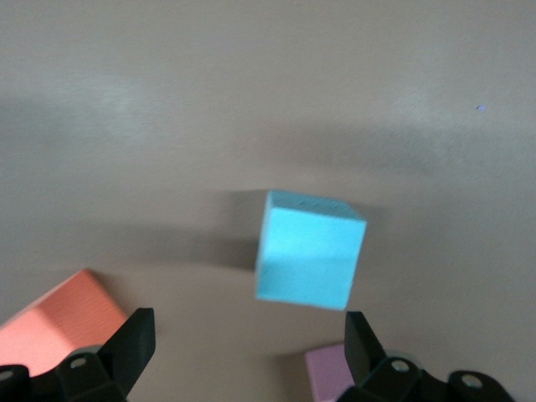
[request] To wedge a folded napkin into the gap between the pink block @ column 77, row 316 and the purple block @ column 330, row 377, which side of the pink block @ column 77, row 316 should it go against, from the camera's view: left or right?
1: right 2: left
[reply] 1
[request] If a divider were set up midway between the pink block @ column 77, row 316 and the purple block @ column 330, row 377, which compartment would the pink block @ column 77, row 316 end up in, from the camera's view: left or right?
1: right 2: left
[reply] 2
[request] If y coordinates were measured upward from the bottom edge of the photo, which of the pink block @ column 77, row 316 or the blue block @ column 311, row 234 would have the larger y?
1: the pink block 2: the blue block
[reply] 2
